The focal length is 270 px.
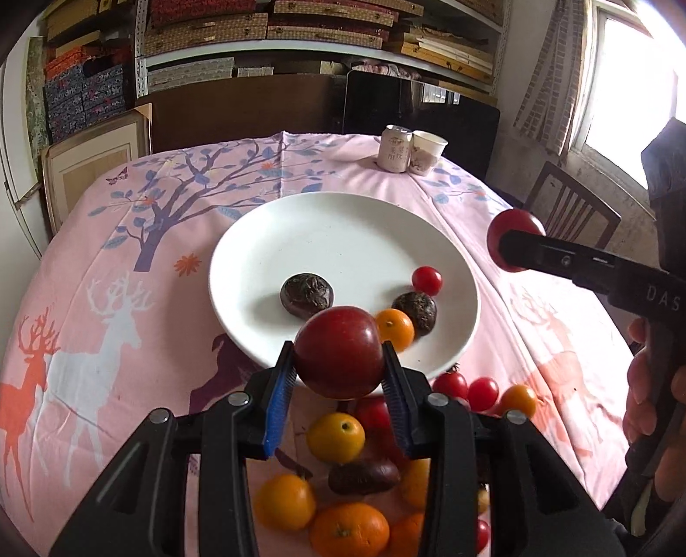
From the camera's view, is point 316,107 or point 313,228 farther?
point 316,107

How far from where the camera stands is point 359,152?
0.561 meters

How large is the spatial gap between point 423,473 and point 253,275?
22.1cm

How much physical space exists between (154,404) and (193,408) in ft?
0.118

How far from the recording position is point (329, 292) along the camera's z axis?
227 millimetres

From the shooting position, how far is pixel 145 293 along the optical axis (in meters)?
0.223

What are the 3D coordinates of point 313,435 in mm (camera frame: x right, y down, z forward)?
(-18, 95, 142)

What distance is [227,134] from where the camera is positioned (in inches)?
38.45

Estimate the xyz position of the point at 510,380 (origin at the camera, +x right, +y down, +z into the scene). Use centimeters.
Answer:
(16.2, 9.7, 20.9)

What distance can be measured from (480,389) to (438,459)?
16.1 centimetres

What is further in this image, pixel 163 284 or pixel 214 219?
pixel 214 219

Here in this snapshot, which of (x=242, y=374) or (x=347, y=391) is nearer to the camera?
(x=347, y=391)

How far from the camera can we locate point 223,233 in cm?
30.2

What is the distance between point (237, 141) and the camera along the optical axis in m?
0.540

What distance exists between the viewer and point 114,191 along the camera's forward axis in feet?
1.182

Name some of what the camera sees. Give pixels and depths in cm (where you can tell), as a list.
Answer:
- dark red plum [338, 351]: 9.9 cm
- chair [567, 214]
- white plate [341, 231]: 32.4 cm
- can [393, 148]: 47.8 cm
- cherry tomato [427, 280]: 25.5 cm
- paper cup [428, 153]: 48.0 cm

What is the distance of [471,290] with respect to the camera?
0.802 ft
